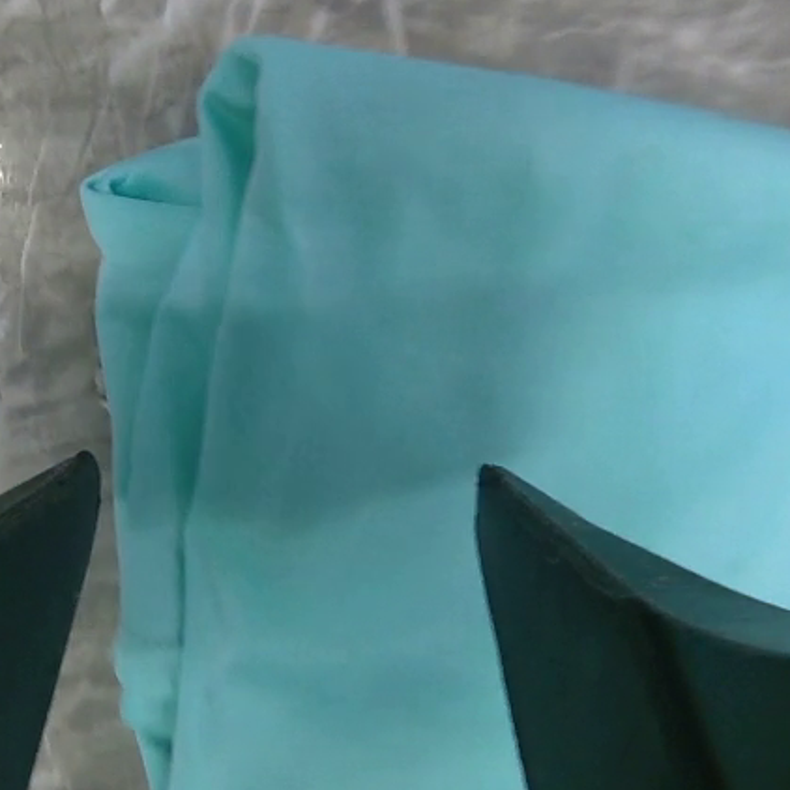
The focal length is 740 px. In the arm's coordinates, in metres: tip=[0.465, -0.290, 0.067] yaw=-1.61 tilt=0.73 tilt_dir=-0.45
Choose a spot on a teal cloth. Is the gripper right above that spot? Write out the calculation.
Teal cloth: at (405, 272)
Where the gripper would land: (268, 459)
Error right in the picture ≈ 0.029 m
Error up in the picture ≈ 0.040 m
Picture right, in the arm's axes = (cos(yaw), sin(yaw)) = (cos(-1.61), sin(-1.61)) = (-0.039, -0.999)
Picture up, in the arm's axes = (-sin(yaw), cos(yaw)) = (0.999, -0.039)
Move = error right × picture right + error up × picture up = 0.029 × (-0.039, -0.999) + 0.040 × (0.999, -0.039) = (0.039, -0.031) m
Goal = tip + move = (0.465, -0.290) + (0.039, -0.031) = (0.504, -0.321) m
Distance to move = √(0.039² + (-0.031)²) = 0.050 m
Lined up (within 0.02 m)? 0.050 ≥ 0.02, so no
